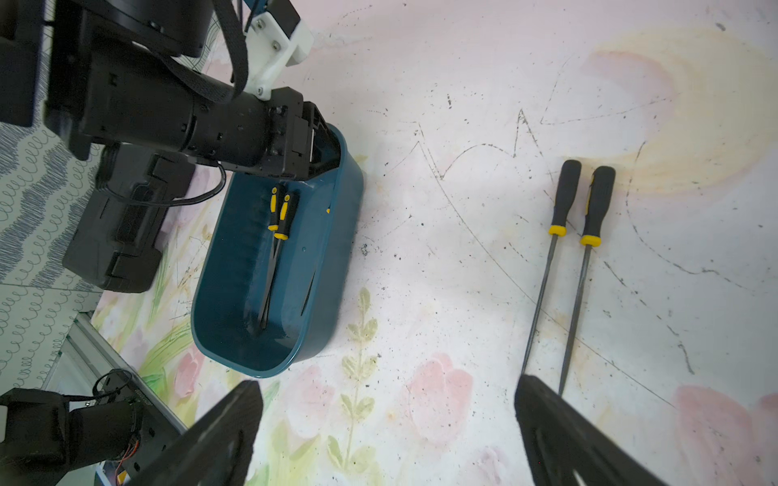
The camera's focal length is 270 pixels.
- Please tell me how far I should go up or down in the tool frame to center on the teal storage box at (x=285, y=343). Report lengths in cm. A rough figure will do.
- 15 centimetres down.
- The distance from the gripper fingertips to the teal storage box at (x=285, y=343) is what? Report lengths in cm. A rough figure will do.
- Approx. 26 centimetres.
